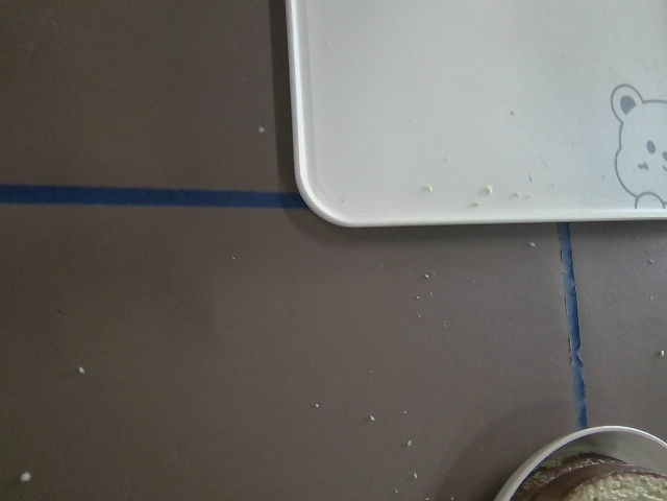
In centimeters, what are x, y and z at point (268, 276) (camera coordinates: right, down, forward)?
(-3.7, 1.3, 27.4)

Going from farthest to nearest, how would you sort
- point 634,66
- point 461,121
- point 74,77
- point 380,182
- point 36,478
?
point 634,66
point 461,121
point 380,182
point 74,77
point 36,478

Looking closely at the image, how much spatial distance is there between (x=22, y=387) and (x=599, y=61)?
0.437 m

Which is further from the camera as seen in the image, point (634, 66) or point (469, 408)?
point (634, 66)

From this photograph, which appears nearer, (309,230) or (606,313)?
(309,230)

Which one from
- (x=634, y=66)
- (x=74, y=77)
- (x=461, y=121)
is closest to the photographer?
(x=74, y=77)

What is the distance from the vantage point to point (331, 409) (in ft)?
0.906

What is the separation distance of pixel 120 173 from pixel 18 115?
0.185 feet

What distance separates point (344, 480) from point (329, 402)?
4.4 centimetres

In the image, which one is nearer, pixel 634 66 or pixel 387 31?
pixel 387 31

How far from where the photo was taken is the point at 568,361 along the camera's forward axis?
330 mm

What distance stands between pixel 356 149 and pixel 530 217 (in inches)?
4.93

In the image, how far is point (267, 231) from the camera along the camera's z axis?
0.910ft

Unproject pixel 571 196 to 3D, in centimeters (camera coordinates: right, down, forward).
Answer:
(17.0, -4.0, 34.6)

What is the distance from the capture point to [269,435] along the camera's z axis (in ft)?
0.865

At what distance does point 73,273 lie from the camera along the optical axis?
244 mm

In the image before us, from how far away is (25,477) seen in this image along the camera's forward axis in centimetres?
22.7

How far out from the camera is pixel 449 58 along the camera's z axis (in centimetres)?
33.0

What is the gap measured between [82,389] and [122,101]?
151 mm

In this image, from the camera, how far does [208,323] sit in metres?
0.261

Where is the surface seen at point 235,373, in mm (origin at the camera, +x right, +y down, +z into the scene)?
(-54, 65, 262)

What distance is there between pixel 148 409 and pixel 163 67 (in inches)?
7.29

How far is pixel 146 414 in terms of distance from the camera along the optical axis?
24.7 cm
